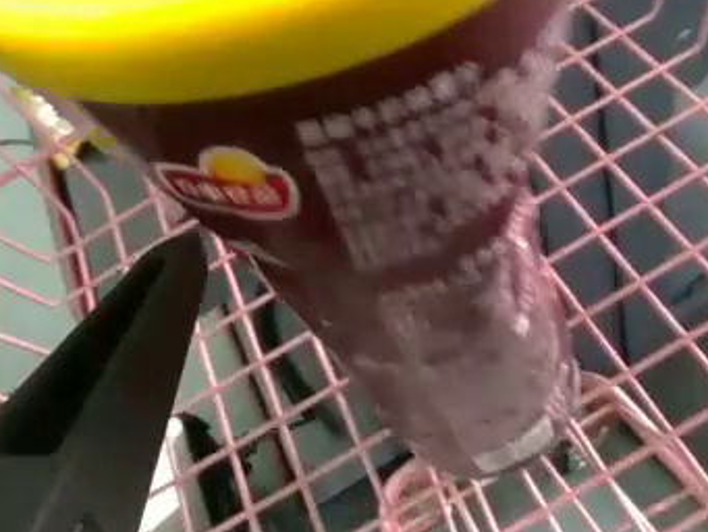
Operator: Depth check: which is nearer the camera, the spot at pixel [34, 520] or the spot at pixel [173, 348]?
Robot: The spot at pixel [34, 520]
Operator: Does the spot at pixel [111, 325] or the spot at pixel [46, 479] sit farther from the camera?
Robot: The spot at pixel [111, 325]
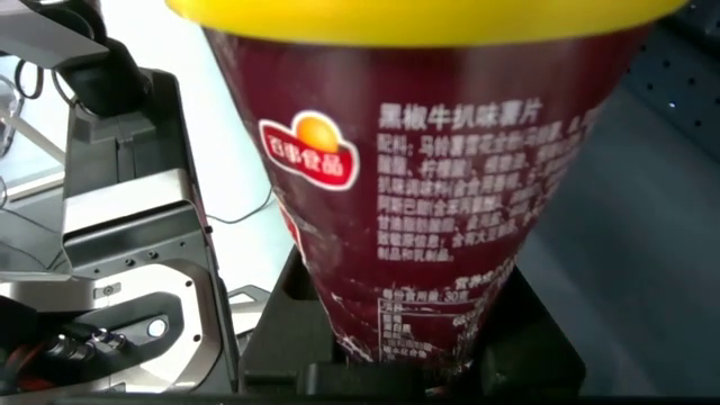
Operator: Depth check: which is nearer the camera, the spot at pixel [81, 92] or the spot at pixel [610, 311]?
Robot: The spot at pixel [610, 311]
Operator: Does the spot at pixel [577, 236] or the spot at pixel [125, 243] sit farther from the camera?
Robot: The spot at pixel [125, 243]
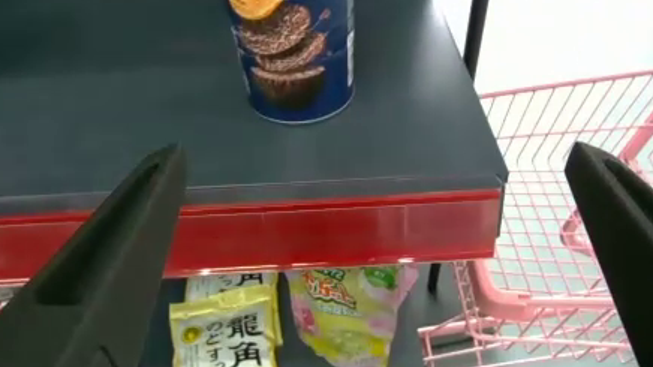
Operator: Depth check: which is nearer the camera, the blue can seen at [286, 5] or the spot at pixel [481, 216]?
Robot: The blue can seen at [286, 5]
